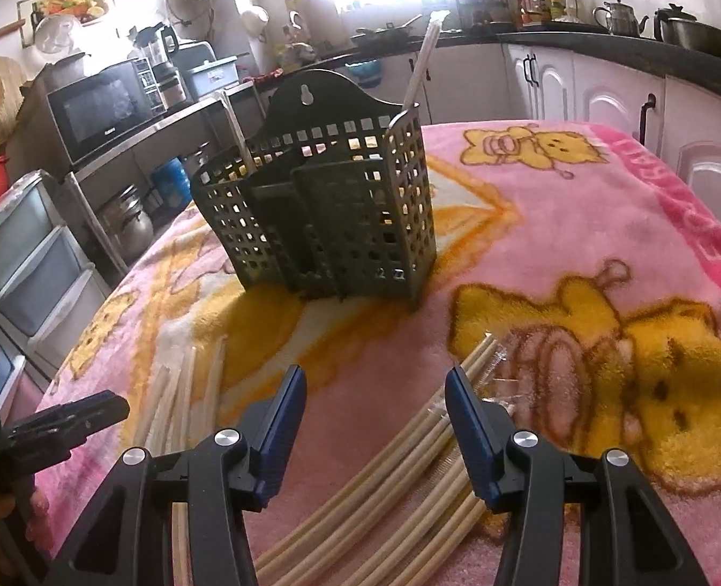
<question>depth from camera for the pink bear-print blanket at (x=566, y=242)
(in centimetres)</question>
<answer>22.5 centimetres</answer>
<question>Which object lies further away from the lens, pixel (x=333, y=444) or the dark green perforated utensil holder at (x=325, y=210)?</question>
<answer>the dark green perforated utensil holder at (x=325, y=210)</answer>
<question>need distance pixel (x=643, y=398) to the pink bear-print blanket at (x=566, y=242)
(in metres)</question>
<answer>0.144 metres</answer>
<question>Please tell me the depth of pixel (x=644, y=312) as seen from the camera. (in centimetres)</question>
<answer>15.6 centimetres</answer>
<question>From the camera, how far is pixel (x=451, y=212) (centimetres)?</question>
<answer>29.5 centimetres</answer>
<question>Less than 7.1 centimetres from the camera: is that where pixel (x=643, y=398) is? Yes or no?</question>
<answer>no</answer>
